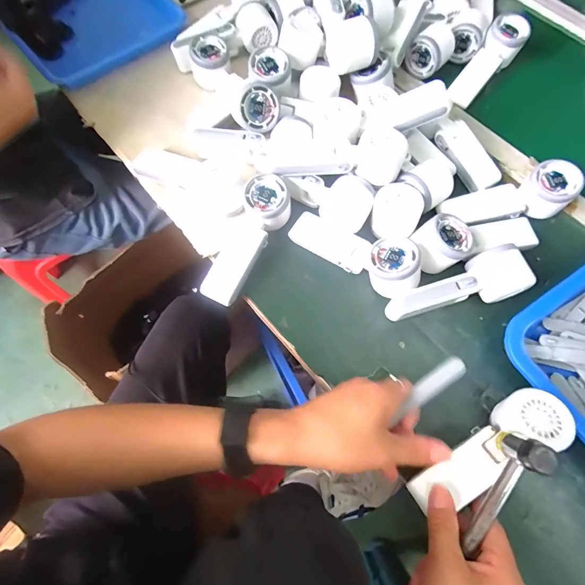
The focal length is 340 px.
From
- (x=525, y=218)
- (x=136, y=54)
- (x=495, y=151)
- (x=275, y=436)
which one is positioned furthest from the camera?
(x=136, y=54)

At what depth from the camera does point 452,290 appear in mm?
379

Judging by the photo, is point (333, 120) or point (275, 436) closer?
point (275, 436)

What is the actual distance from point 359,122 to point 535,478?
17.67 inches

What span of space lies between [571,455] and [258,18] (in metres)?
0.74

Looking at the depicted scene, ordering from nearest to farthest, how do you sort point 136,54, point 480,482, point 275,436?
1. point 275,436
2. point 480,482
3. point 136,54

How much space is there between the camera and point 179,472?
297 mm

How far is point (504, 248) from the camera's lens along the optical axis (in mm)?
386

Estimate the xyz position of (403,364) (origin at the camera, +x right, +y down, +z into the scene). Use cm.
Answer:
(12.9, 8.4, 39.5)

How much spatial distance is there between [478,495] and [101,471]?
1.072 feet

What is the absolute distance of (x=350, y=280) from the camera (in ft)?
1.40

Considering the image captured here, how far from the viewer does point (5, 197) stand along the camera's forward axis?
594 mm

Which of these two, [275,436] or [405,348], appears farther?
[405,348]

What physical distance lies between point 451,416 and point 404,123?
0.35m

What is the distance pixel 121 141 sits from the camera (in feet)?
1.79

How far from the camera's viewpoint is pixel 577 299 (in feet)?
1.35

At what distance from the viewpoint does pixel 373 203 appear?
42.7 cm

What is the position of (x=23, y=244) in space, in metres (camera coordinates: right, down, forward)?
(-0.544, -0.096, 0.687)

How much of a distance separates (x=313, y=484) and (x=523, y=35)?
79.6 cm

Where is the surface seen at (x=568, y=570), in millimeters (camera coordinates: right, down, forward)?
(268, 270, 329)

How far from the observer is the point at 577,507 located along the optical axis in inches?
13.40

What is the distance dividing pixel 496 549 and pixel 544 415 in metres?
0.13
